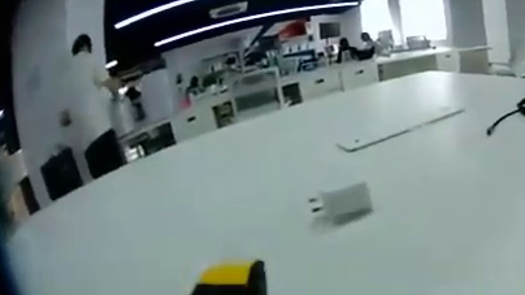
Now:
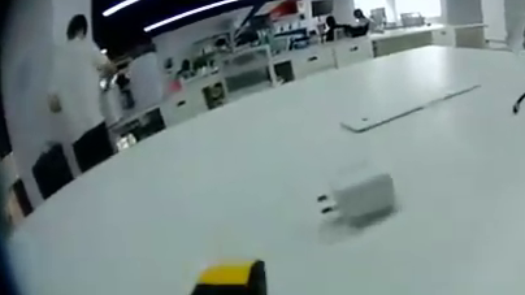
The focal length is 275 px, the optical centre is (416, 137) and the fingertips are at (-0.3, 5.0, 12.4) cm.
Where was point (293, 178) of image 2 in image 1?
[289, 191]
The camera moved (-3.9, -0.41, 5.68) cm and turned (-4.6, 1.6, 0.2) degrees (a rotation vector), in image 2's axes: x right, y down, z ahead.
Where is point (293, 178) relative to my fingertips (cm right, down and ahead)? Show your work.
Match in image 1: (289, 191)
Lens distortion: too large to triangulate
Depth ≈ 28.8 cm
Right of the camera ≈ -14.1 cm
Down from the camera ≈ 4.7 cm
From the fingertips = (right, down, depth) - fingertips = (-14.1, 4.7, 28.8) - (-0.3, 5.0, 12.4) = (-13.8, -0.3, 16.4) cm
Between the fingers? no
